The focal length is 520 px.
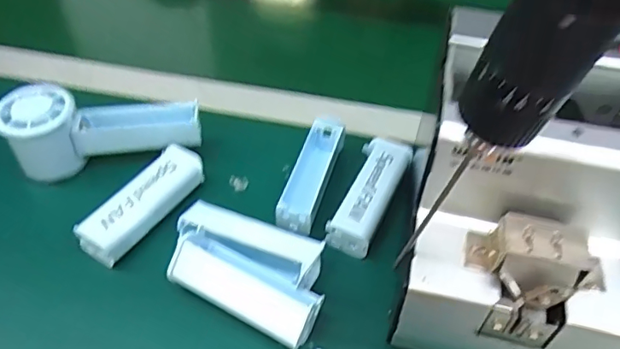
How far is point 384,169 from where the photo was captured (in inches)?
16.27

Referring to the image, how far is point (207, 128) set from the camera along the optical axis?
1.510ft

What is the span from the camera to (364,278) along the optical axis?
0.380 meters

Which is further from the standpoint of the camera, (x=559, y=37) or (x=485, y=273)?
(x=485, y=273)

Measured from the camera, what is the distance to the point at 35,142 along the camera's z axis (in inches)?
15.94

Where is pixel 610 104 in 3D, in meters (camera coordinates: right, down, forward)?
(0.189, -0.044, 0.330)

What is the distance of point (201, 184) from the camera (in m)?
0.428

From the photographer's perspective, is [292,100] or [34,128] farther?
[292,100]

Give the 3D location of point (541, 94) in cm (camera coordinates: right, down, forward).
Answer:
(7.9, -2.7, 17.9)

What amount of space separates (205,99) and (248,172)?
0.537 meters

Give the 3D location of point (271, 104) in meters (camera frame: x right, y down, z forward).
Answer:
(-0.071, -0.131, 0.983)

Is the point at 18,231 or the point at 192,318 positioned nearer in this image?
the point at 192,318

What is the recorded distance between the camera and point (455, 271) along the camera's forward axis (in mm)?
291

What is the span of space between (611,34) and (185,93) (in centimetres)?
81.4

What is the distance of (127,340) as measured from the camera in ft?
1.133

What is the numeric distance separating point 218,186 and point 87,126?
11.6cm

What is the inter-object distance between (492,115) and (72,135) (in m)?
0.338

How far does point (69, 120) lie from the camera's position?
40.9 centimetres

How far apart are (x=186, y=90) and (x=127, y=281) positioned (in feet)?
1.926

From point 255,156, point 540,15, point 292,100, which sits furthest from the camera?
point 292,100

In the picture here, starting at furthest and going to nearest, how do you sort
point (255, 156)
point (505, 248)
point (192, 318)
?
point (255, 156), point (192, 318), point (505, 248)

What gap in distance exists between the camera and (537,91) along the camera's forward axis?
179 millimetres

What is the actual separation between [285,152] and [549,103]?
0.929 ft
